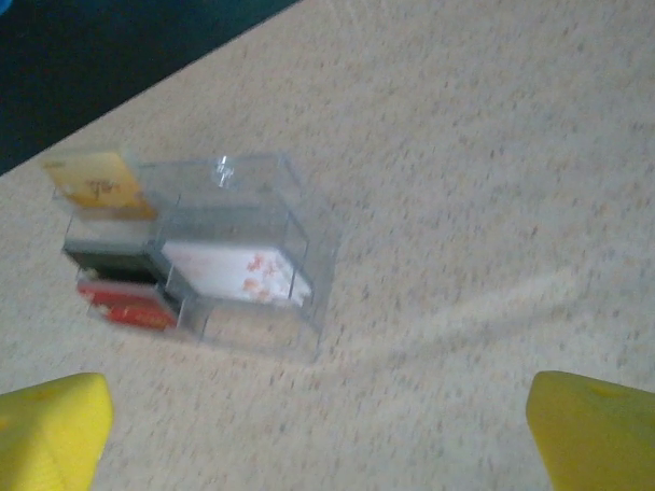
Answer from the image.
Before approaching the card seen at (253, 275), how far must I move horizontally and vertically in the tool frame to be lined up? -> 38 millimetres left and 65 millimetres down
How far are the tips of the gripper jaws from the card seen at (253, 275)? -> 174 millimetres
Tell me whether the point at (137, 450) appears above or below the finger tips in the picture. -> below
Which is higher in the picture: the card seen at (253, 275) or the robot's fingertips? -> the card seen at (253, 275)
